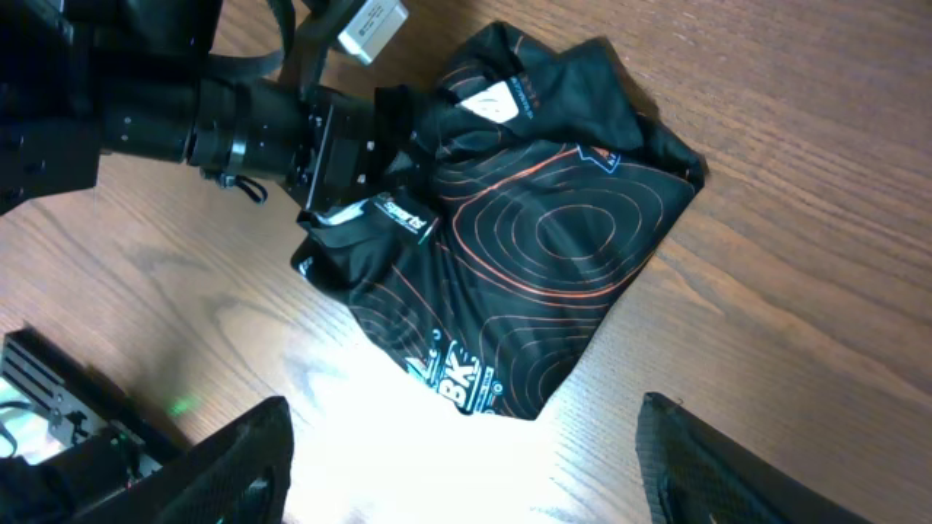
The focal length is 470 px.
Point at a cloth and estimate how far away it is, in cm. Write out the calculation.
Location: (555, 182)
Edges: (389, 352), (606, 46)
Apparent span = √((606 − 389)² + (352 − 46)²) = 375 px
True span ≈ 26.5 cm
Depth = focal length × true span / apparent span = 470 × 26.5 / 375 = 33.2 cm
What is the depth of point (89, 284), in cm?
50.6
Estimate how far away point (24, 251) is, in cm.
53.3
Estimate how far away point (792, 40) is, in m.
0.269
